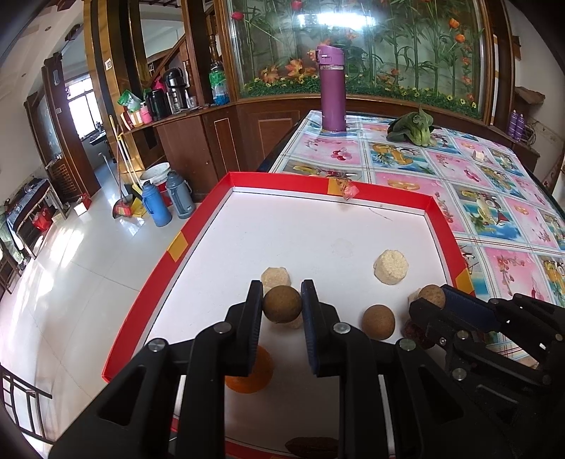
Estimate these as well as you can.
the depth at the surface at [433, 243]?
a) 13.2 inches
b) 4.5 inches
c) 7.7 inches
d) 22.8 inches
c) 7.7 inches
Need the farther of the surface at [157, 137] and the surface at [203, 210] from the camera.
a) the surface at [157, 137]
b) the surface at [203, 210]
a) the surface at [157, 137]
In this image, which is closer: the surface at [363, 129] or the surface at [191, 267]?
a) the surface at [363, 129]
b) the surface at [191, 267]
b) the surface at [191, 267]
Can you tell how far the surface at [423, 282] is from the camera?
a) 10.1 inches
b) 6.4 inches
b) 6.4 inches
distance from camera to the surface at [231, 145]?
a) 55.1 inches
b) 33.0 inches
a) 55.1 inches
